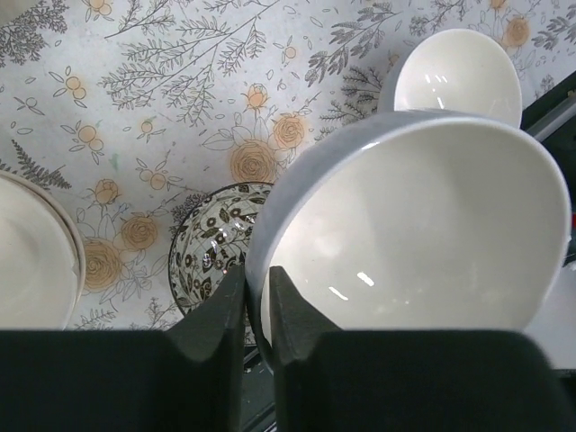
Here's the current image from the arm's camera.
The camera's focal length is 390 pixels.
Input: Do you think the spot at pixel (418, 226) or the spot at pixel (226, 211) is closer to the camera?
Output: The spot at pixel (418, 226)
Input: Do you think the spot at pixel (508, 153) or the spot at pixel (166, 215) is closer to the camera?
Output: The spot at pixel (508, 153)
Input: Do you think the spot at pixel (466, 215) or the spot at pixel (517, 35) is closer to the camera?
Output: The spot at pixel (466, 215)
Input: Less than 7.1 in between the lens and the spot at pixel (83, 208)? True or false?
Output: False
